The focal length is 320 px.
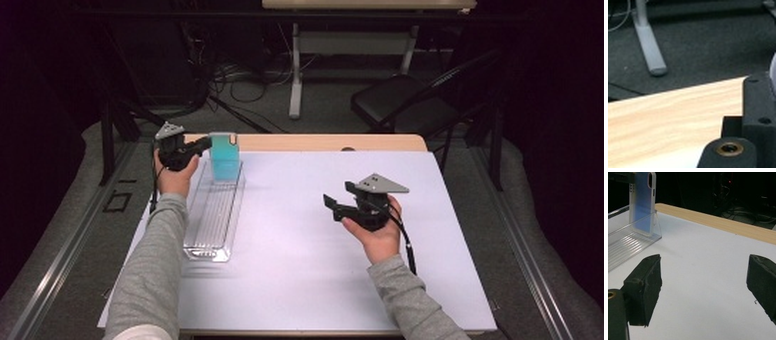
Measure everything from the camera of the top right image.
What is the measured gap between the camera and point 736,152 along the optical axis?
7.3cm

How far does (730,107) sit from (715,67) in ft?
3.644

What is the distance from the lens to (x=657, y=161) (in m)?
0.253

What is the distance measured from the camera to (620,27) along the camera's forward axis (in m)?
1.663

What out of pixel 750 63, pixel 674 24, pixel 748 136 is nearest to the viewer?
pixel 748 136

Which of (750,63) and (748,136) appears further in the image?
(750,63)

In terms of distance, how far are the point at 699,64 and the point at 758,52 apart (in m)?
0.299

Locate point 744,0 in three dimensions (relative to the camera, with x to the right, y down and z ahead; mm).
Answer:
(317, -499, 1942)

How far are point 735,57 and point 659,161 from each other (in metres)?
1.271

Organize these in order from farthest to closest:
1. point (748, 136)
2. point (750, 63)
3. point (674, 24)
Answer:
1. point (674, 24)
2. point (750, 63)
3. point (748, 136)

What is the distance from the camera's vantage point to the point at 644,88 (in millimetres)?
1326

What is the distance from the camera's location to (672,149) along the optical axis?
284 mm

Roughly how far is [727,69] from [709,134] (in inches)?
44.98

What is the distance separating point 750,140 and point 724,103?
0.811 feet

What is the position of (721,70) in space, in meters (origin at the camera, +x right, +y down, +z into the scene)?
(0.133, -0.057, 1.412)

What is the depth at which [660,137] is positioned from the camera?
295mm

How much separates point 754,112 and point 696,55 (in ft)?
4.648

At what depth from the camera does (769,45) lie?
1.578m

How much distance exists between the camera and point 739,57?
1.491 m

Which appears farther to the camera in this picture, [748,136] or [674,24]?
[674,24]

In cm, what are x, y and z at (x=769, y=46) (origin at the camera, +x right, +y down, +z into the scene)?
(38.2, -18.4, 156.3)

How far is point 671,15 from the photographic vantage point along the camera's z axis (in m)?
1.772
